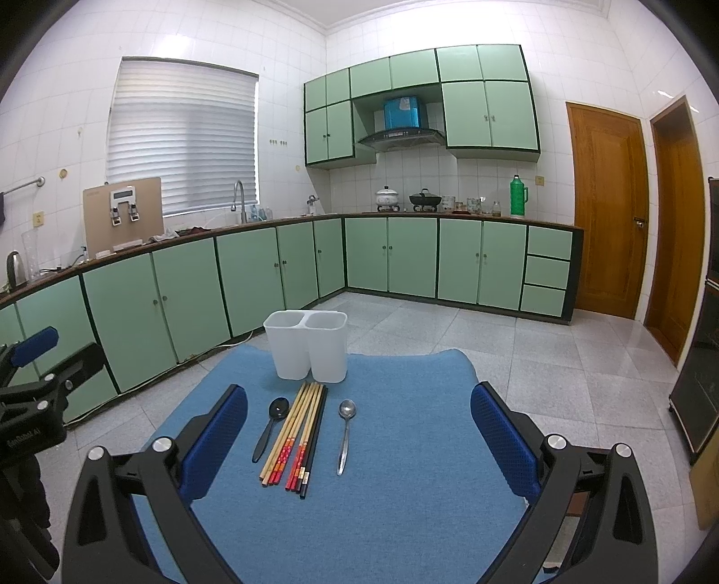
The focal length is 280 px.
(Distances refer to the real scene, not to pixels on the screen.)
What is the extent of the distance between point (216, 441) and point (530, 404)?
1349mm

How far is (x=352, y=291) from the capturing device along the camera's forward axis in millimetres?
2800

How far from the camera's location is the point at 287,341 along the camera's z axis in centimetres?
48.3

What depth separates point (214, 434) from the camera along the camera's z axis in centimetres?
7.9

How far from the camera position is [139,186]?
113.3cm

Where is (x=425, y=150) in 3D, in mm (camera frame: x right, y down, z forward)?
(673, -1573, 2427)

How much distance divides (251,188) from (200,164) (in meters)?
0.568

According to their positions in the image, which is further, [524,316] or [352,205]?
[352,205]

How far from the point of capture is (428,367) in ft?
1.803

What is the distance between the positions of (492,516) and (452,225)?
211.4 centimetres

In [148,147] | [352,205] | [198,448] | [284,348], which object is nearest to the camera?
[198,448]

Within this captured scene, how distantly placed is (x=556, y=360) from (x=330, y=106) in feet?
9.830

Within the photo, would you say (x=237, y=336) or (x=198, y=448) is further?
(x=237, y=336)

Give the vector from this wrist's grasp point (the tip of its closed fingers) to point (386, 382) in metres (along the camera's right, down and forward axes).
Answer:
(0.050, 0.109, 0.378)

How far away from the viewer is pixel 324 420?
0.413 m

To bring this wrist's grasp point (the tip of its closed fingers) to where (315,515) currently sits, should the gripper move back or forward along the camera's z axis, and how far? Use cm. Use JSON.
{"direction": "forward", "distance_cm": 11.9}

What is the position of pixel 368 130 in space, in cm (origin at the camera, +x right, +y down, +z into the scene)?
(9.4, -186.2, 249.8)

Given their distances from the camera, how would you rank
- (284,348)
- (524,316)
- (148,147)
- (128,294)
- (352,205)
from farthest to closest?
(352,205) > (524,316) > (148,147) > (128,294) > (284,348)

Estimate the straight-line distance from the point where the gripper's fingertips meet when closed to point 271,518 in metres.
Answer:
0.260

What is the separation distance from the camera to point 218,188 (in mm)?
1932

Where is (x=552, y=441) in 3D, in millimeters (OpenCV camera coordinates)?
(60, 42, 63)

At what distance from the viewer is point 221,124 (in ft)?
5.776

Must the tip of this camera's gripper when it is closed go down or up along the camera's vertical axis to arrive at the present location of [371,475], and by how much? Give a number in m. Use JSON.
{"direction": "down", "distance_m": 0.181}

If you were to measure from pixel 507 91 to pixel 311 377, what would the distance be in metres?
2.430

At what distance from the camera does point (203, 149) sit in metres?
1.709

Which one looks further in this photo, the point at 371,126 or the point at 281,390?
the point at 371,126

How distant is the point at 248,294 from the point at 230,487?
1.625 m
